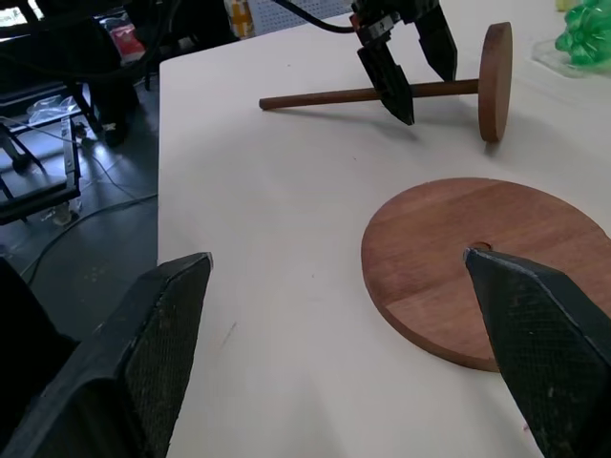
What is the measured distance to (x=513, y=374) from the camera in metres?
0.081

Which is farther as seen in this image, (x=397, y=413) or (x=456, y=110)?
(x=456, y=110)

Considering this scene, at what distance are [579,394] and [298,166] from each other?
0.290 metres

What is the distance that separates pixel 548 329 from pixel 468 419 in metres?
0.125

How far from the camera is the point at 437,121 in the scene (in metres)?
0.350

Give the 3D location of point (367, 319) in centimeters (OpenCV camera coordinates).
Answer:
(3.8, 5.2, 21.5)

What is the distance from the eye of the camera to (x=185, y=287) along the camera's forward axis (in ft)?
0.271

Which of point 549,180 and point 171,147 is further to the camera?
point 171,147

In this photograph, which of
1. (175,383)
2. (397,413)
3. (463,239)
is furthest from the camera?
(463,239)

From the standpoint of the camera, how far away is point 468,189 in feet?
0.850

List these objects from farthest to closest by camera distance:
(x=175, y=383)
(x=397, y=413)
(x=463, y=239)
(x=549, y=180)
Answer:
(x=549, y=180) > (x=463, y=239) > (x=397, y=413) > (x=175, y=383)

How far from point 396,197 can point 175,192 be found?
19.5cm

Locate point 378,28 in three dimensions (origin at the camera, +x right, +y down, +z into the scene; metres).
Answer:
(0.062, -0.159, 0.298)

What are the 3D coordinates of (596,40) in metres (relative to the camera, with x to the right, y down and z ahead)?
(0.284, -0.181, 0.359)

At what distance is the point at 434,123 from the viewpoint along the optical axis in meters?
0.348

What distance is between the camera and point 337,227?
0.272 meters

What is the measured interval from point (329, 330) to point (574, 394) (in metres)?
0.157

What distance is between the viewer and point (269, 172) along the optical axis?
1.106 feet

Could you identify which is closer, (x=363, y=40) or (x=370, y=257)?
(x=370, y=257)

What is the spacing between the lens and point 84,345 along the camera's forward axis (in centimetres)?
6.0

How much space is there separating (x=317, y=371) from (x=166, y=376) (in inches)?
5.43

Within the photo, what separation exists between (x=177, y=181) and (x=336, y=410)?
0.828 feet

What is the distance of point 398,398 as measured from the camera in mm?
181
